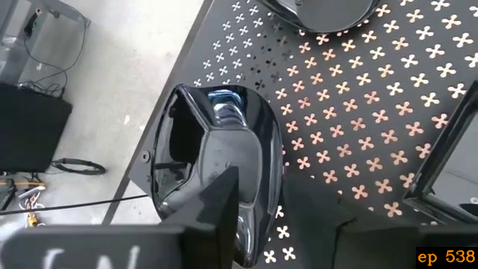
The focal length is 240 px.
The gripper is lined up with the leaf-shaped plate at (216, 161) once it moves 0.02 metres left and 0.01 metres up.
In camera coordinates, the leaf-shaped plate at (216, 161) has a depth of 0.11 metres.
